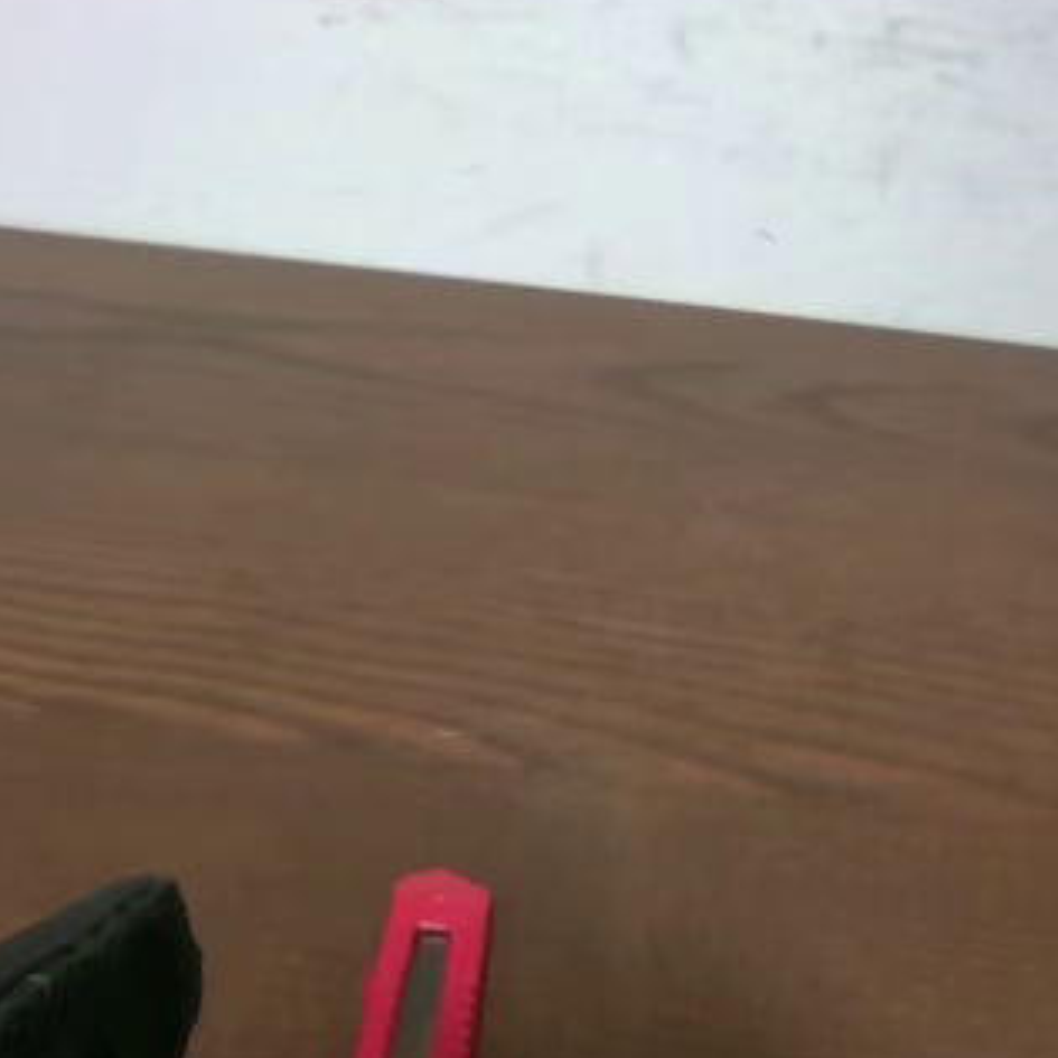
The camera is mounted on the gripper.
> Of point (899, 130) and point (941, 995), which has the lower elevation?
Point (941, 995)
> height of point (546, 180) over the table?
Roughly 6.1 centimeters
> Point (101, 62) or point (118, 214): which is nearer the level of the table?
Point (118, 214)
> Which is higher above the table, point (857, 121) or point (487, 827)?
Point (857, 121)
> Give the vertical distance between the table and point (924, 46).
Roughly 14.5 centimeters
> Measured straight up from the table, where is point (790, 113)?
Roughly 10.8 centimeters
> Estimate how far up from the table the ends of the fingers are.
Roughly 15.4 centimeters
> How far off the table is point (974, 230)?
Roughly 6.2 centimeters
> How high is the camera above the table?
Roughly 23.7 centimeters
